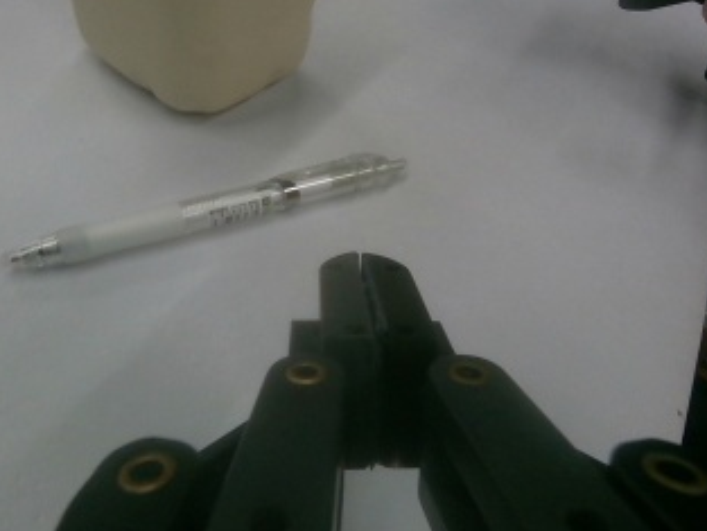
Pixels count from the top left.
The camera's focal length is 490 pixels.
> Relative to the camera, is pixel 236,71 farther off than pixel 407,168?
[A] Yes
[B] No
B
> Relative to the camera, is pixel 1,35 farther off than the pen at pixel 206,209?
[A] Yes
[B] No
A
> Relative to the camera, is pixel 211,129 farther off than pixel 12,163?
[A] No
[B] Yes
B
